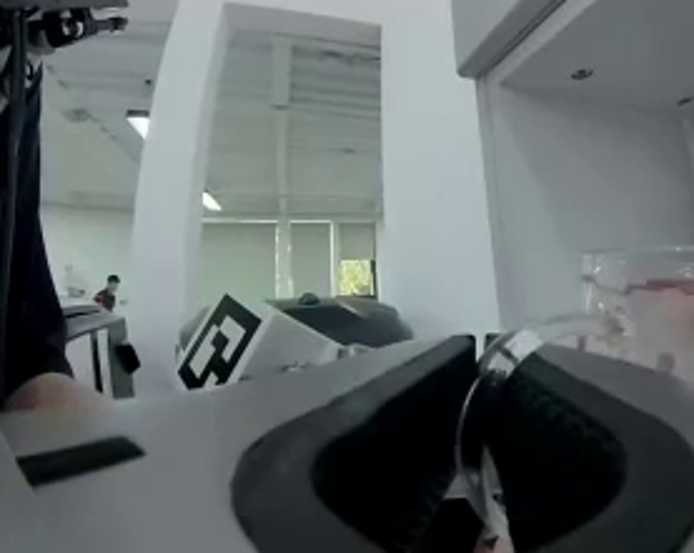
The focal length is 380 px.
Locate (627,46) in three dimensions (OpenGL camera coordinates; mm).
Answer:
(156, 126, -146)

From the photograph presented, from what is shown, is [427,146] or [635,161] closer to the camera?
[635,161]

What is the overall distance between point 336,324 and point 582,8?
2.396 feet

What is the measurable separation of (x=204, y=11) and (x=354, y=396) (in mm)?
1931

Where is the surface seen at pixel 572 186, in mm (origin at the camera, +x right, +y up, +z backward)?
(152, 56, -222)

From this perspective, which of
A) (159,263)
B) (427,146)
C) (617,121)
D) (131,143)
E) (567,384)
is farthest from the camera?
(131,143)

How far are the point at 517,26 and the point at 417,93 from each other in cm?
108.5

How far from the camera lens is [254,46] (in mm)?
1949

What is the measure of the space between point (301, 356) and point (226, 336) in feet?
0.123

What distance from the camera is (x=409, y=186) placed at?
4.118ft

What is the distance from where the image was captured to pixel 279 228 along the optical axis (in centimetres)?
552.5

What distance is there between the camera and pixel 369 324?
0.831m

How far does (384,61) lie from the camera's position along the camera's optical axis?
1.543 m

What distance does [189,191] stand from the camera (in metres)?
1.495

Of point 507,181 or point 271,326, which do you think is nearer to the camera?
point 271,326

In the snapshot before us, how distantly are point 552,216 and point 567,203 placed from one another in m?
0.017

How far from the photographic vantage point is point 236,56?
2.057 meters

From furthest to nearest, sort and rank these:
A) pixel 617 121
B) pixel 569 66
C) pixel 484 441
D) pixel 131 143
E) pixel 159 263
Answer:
pixel 131 143 > pixel 159 263 > pixel 617 121 > pixel 569 66 > pixel 484 441

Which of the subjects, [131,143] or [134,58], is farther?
[131,143]

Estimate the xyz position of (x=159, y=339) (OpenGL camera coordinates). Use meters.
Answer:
(-0.697, -0.251, -1.489)

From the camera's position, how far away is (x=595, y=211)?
0.740 ft

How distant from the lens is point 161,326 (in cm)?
148.8

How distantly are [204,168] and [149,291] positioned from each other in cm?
54.9
